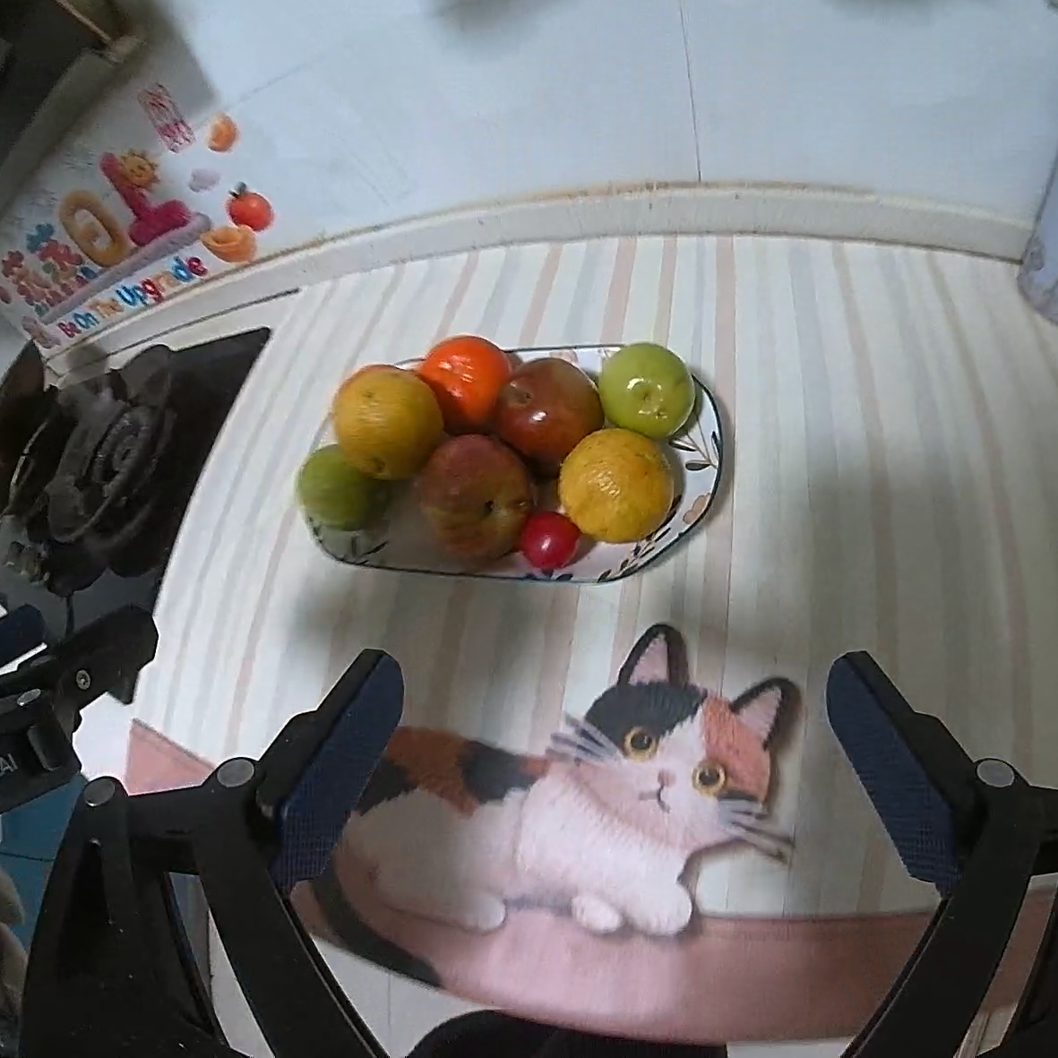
<question>What's the grasp width for the dark red apple at 474,485?
1) 4 inches 2) 1 inch 3) 6 inches 4) 2 inches</question>
<answer>4</answer>
<question>need distance the fruit plate at 399,542 to the dark red apple at 474,485
1) 7 inches 2) 4 inches 3) 2 inches</question>
<answer>2</answer>
<question>Hey, which is nearer the camera, the dark red apple at 474,485 or the fruit plate at 399,542?
1) the fruit plate 2) the dark red apple</question>
<answer>2</answer>
